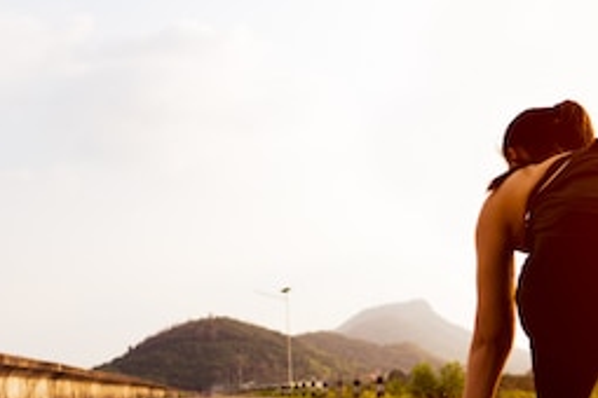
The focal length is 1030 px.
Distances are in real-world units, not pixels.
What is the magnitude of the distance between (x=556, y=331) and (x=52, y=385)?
19336 mm

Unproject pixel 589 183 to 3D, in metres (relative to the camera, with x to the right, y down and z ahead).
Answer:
(0.80, -0.04, 2.79)

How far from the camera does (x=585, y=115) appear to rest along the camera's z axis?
122 inches

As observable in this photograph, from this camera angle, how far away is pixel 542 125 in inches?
123

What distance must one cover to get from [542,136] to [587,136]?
135 mm

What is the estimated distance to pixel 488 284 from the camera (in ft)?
10.1

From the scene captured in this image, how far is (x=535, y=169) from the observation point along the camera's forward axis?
303 cm

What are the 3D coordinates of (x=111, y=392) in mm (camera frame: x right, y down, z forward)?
(-5763, 5971, 32298)

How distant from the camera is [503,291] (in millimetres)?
3062

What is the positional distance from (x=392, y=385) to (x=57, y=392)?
1291 cm

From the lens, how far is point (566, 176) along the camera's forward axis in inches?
112

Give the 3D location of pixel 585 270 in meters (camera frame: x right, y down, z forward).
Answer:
(0.77, 0.19, 2.76)

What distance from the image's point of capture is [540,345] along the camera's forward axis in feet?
9.86

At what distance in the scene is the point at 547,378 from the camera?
3070 millimetres

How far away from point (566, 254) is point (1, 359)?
1358cm

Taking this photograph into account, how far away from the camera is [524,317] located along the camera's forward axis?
2.99m
